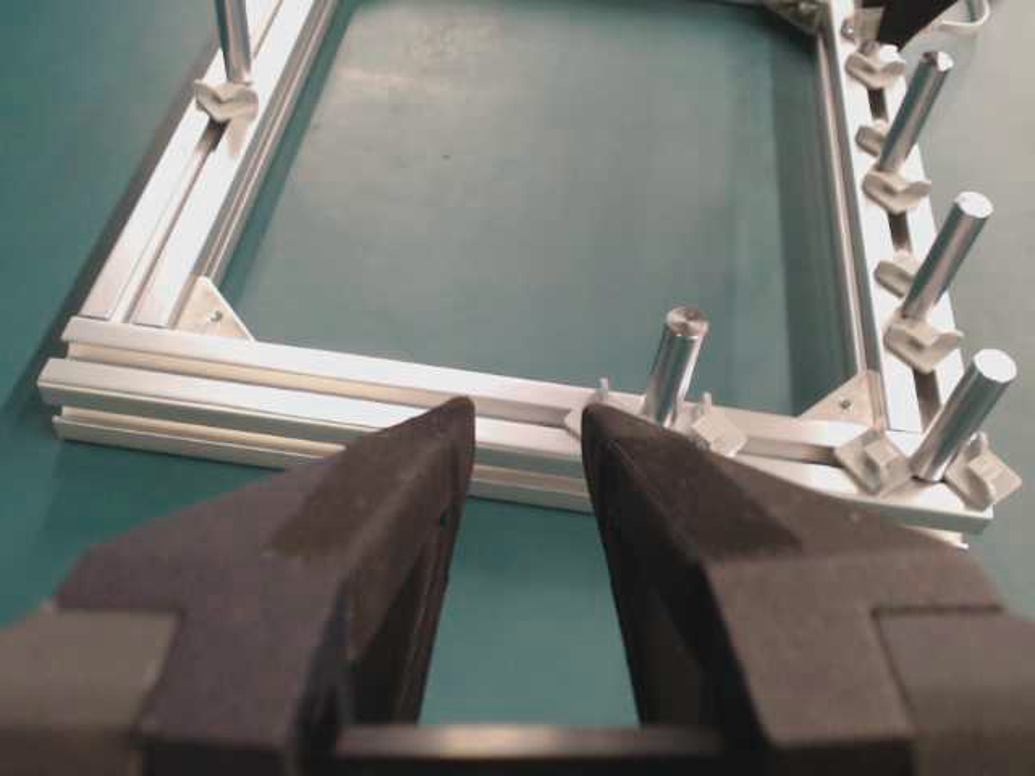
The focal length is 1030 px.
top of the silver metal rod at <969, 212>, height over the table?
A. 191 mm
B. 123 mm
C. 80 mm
C
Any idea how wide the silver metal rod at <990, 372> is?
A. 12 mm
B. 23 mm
A
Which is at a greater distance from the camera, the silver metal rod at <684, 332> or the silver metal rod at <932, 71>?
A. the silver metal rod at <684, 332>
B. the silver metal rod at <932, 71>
B
